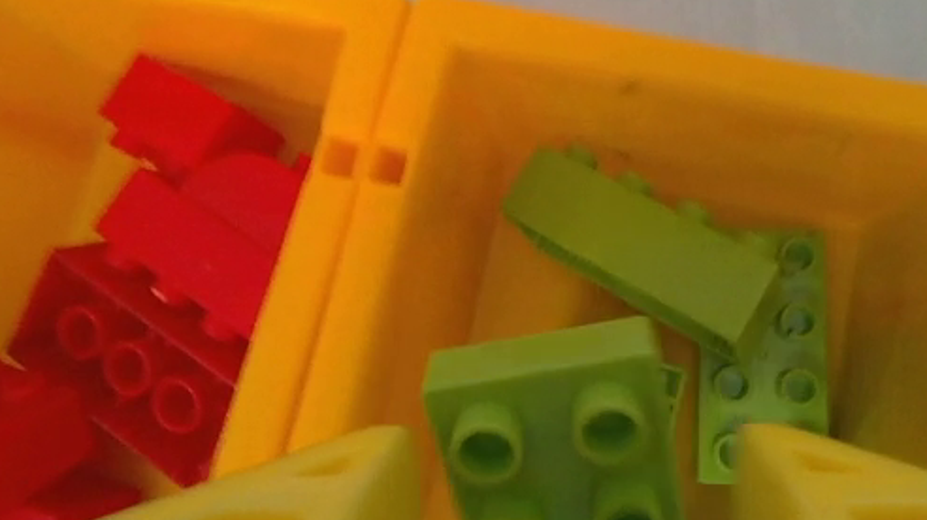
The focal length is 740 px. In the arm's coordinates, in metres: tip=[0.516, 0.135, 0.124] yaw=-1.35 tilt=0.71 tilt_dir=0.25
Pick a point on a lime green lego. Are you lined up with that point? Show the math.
Lime green lego: pixel (547, 422)
Spot straight below the gripper: (574, 463)
Offset right in the picture ≈ -0.003 m
Offset up in the picture ≈ 0.006 m
Picture right, in the arm's axes = (cos(yaw), sin(yaw)) = (cos(-1.35), sin(-1.35)) = (0.219, -0.976)
Picture up, in the arm's axes = (-sin(yaw), cos(yaw)) = (0.976, 0.219)
Move = offset right × picture right + offset up × picture up = -0.003 × (0.219, -0.976) + 0.006 × (0.976, 0.219) = (0.005, 0.004) m
New position = tip + move = (0.516, 0.135) + (0.005, 0.004) = (0.521, 0.139) m
Distance to move = √(0.005² + 0.004²) = 0.006 m
Lined up (within 0.02 m)? 0.006 < 0.02, so yes
